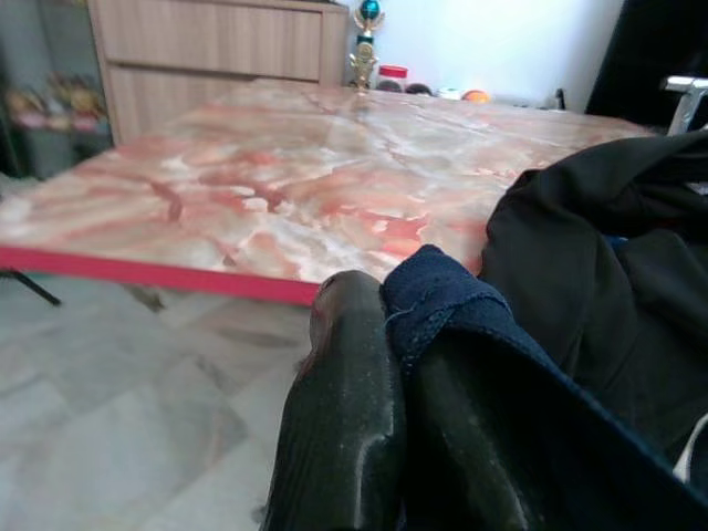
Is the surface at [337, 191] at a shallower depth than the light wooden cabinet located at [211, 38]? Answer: Yes.
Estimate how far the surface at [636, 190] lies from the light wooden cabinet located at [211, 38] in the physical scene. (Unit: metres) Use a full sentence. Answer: The segment joining the light wooden cabinet located at [211, 38] and the surface at [636, 190] has a length of 1.014 metres.
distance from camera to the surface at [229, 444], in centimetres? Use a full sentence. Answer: The camera is separated from the surface at [229, 444] by 98.2 centimetres.
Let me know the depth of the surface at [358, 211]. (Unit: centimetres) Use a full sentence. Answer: The camera sees the surface at [358, 211] at a depth of 38.7 centimetres.
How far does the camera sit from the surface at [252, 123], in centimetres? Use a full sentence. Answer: The surface at [252, 123] lies at roughly 63.0 centimetres from the camera.
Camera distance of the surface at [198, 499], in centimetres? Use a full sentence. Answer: The surface at [198, 499] appears at a camera distance of 86.7 centimetres.
